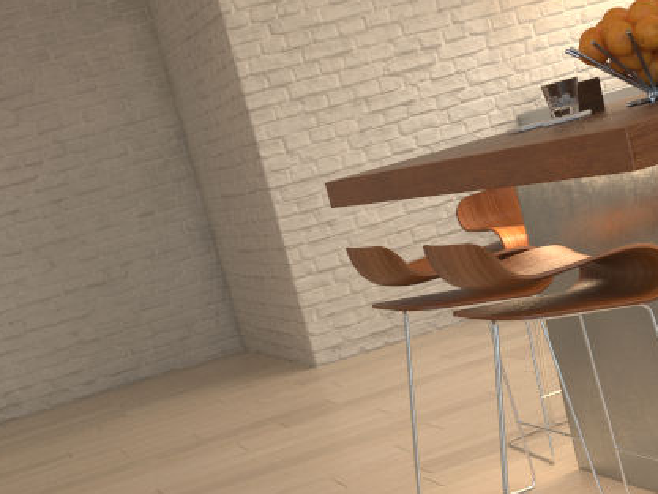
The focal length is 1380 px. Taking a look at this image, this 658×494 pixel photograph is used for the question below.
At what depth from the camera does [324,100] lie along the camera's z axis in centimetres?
680

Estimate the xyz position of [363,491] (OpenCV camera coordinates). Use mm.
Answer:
(105, 735, 4114)

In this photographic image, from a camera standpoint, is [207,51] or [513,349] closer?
[513,349]

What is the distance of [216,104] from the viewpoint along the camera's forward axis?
285 inches

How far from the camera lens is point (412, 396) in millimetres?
3349

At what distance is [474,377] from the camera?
215 inches

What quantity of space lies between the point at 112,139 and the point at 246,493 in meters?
3.95

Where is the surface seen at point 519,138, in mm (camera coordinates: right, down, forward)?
(424, -234, 3149)

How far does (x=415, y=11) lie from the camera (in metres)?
6.94

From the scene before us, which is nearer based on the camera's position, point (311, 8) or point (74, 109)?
point (311, 8)

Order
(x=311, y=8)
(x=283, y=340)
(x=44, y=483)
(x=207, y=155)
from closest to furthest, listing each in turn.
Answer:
(x=44, y=483) → (x=311, y=8) → (x=283, y=340) → (x=207, y=155)

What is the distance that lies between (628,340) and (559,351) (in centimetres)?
40

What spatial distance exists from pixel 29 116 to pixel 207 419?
257cm

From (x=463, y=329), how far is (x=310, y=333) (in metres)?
0.75

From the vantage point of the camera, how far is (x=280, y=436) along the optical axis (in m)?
5.31

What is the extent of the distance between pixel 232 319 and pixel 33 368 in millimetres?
1199

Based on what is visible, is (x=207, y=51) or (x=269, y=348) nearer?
(x=207, y=51)

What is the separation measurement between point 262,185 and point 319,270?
489 millimetres

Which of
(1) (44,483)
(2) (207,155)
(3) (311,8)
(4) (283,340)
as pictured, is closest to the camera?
(1) (44,483)

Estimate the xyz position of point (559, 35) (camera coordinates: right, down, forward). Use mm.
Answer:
(1148, -1028, 7156)

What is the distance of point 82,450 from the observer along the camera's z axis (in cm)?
618

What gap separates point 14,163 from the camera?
790 cm

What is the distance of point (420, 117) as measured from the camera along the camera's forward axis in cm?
694
